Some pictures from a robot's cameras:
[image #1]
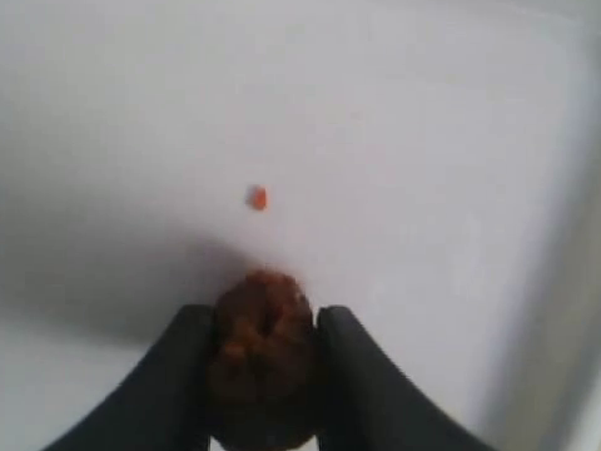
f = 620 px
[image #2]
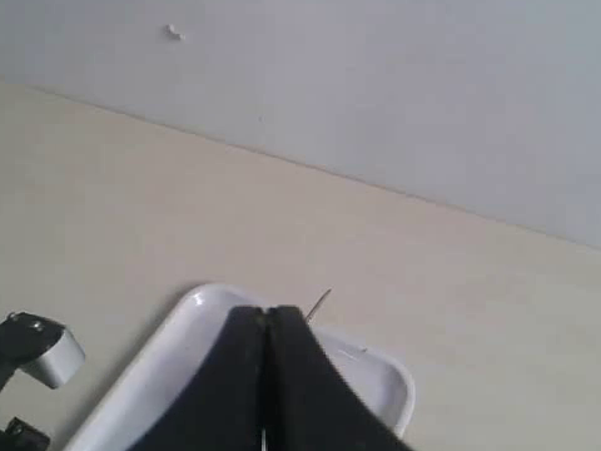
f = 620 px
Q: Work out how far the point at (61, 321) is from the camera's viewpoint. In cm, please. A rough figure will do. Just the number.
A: 51
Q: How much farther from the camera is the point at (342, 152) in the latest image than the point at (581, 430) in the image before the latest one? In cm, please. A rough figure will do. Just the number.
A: 45
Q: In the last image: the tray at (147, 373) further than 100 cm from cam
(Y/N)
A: N
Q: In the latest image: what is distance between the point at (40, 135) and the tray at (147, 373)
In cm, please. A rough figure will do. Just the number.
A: 34
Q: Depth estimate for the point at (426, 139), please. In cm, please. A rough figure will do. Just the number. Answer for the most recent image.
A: 54
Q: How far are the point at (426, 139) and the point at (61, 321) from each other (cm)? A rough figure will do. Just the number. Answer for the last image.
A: 34
